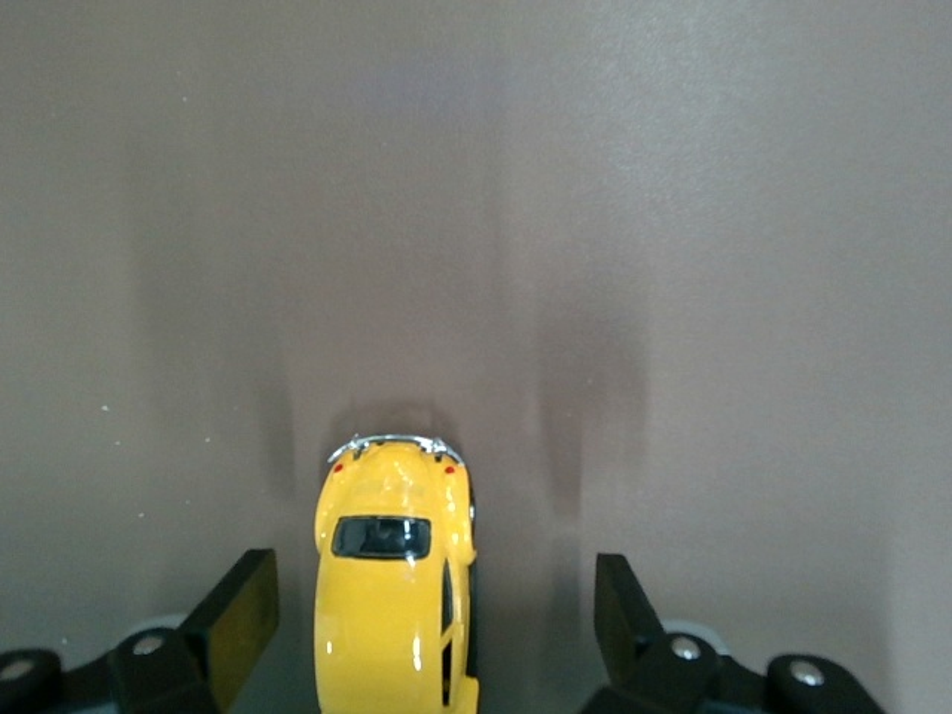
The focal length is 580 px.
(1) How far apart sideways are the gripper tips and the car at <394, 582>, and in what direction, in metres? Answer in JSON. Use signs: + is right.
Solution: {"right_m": -0.011}
